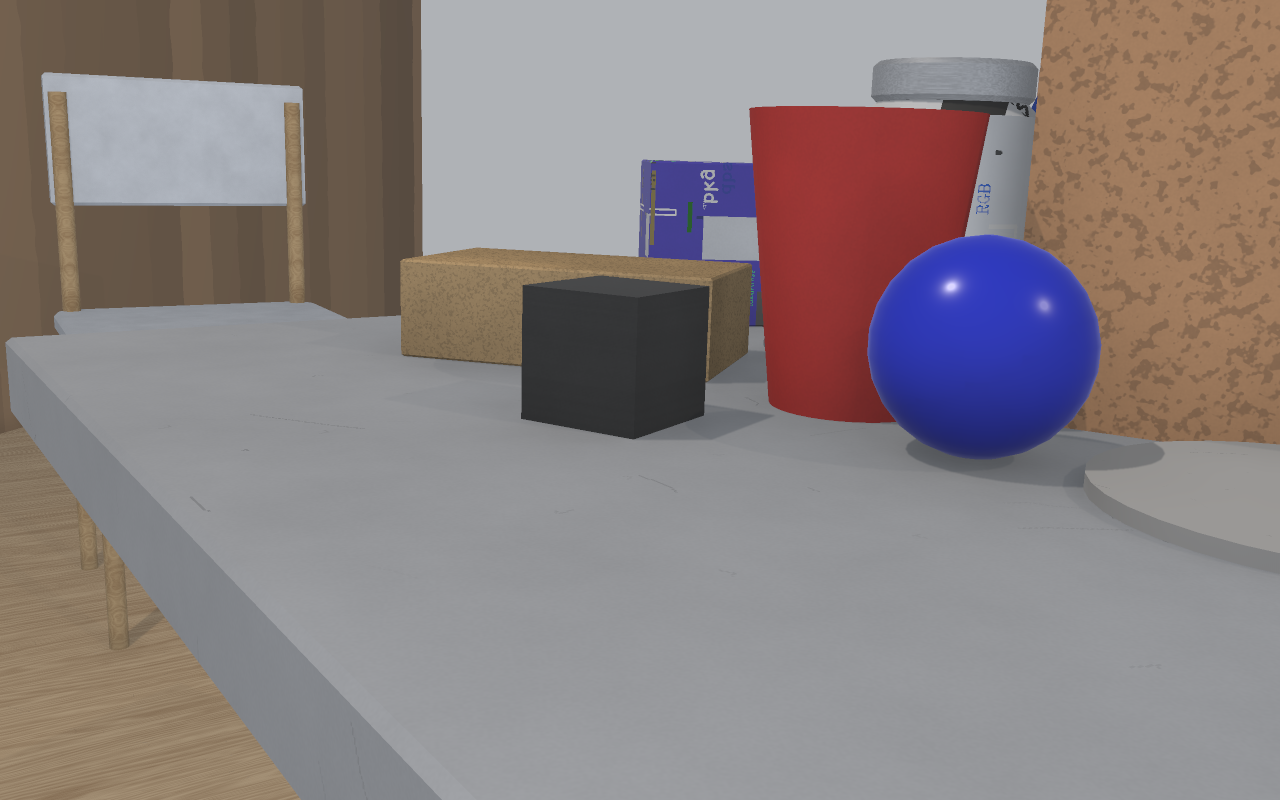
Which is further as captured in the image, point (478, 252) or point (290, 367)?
point (478, 252)

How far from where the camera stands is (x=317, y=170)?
14.459 feet

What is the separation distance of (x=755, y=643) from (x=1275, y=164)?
0.212 meters

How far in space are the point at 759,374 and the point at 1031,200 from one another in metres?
0.113

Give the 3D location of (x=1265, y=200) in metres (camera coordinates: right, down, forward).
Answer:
(0.162, -0.052, 0.305)

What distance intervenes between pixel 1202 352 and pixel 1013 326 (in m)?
0.082

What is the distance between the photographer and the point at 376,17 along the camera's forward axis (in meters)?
4.758

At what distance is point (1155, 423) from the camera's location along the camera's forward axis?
0.328m

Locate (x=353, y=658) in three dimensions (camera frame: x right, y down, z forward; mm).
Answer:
(-42, 38, 174)

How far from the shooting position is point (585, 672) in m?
0.172

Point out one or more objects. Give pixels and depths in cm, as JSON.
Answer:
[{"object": "cube", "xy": [614, 354], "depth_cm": 31.0}]

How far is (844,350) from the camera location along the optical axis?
0.333m

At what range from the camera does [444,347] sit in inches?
16.41

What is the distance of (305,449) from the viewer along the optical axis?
0.954ft

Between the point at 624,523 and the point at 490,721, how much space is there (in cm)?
8.8

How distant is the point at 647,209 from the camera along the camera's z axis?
20.42 inches

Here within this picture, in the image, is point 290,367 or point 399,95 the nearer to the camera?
point 290,367

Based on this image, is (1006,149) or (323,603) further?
(1006,149)
